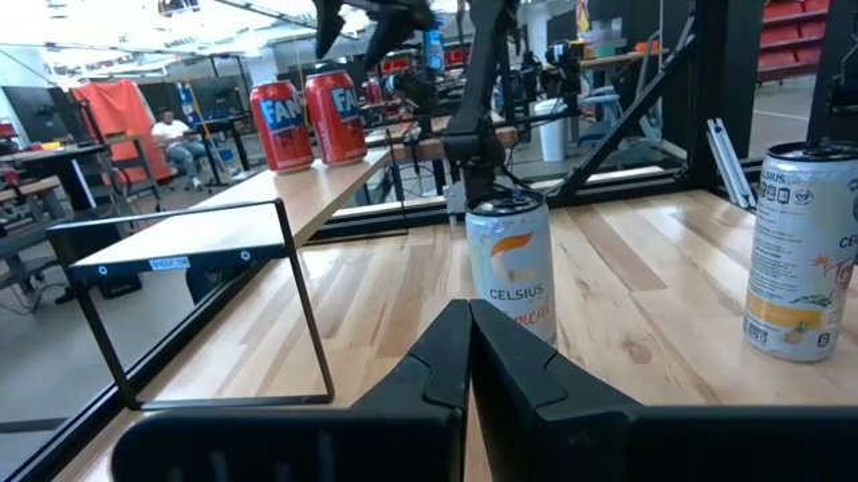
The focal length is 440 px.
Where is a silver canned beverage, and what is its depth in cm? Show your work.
Location: (507, 213)
Edge pixels: (474, 274), (551, 265)
Span in the image = √((551 − 474)² + (274 − 265)²) = 78 px
True span ≈ 5.4 cm
Distance from the camera = focal length × true span ÷ span in the image = 440 × 5.4 ÷ 78 = 30.5 cm
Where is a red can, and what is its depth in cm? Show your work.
Location: (331, 98)
Edge pixels: (314, 123), (359, 112)
Span in the image = √((359 − 314)² + (123 − 112)²) = 46 px
True span ≈ 6.5 cm
Distance from the camera = focal length × true span ÷ span in the image = 440 × 6.5 ÷ 46 = 62.2 cm
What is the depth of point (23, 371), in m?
2.299
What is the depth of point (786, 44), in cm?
415.0
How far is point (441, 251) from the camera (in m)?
0.654
